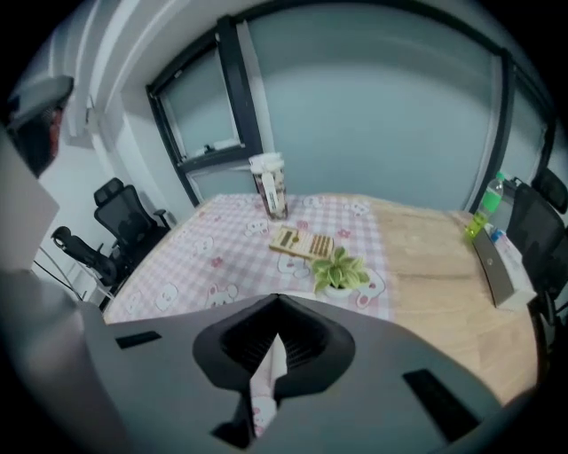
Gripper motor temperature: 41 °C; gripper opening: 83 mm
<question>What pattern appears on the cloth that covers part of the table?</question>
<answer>The cloth has a checked pattern decorated with cartoon rabbit figures.</answer>
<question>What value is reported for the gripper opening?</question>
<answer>83 mm</answer>
<question>Distance of the spot located at (270, 185) from the lens?</question>
<answer>The spot located at (270, 185) sits 0.331 m from the camera.</answer>
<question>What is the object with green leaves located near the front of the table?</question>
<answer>A small potted plant</answer>
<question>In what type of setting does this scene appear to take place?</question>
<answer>The scene appears to take place in an office-like room with desk chairs and large window panels.</answer>
